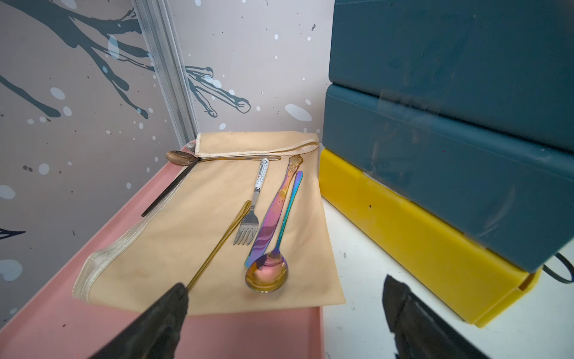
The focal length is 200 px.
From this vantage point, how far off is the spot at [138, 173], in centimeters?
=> 37.6 centimeters
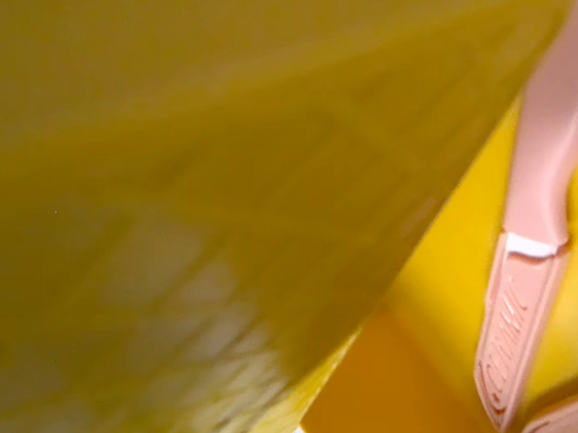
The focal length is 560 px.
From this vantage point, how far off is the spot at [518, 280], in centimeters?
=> 15.1 centimeters
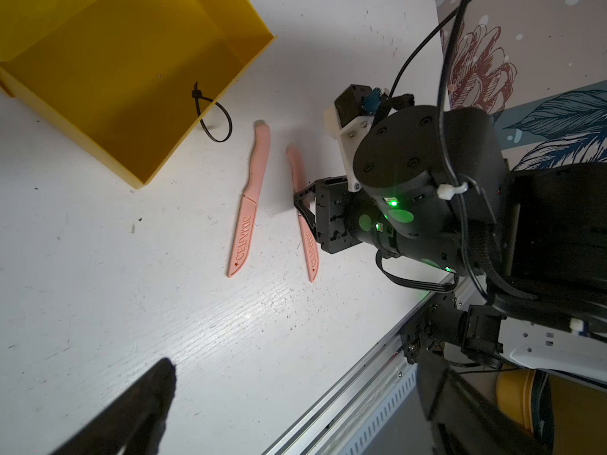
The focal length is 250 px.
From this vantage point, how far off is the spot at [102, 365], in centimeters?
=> 22.0 centimeters
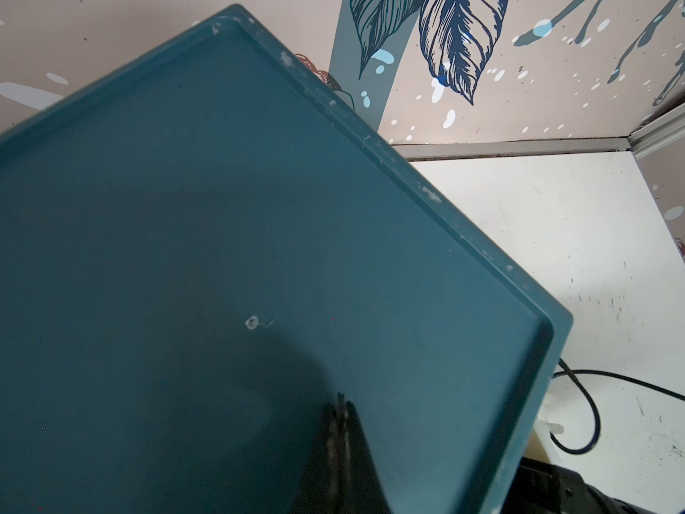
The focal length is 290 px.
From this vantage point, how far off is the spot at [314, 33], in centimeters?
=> 28.2 centimeters
